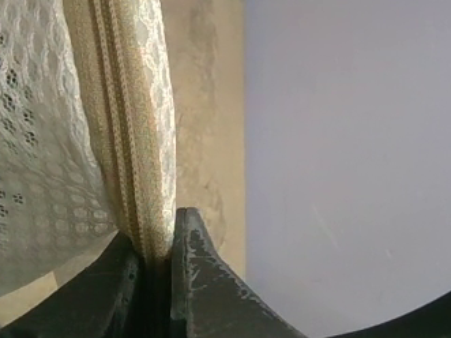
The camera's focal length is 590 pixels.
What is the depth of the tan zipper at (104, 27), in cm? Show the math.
Real size ~ 1.2 cm
Opposite edges: (70, 31), (131, 24)
Apparent size = sqrt((131 - 70)**2 + (31 - 24)**2) = 61 px
Depth = focal length * real size / apparent size = 590 * 1.2 / 61 = 11.6 cm
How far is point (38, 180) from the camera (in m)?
0.119
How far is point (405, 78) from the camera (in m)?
0.722
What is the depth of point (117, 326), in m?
0.082
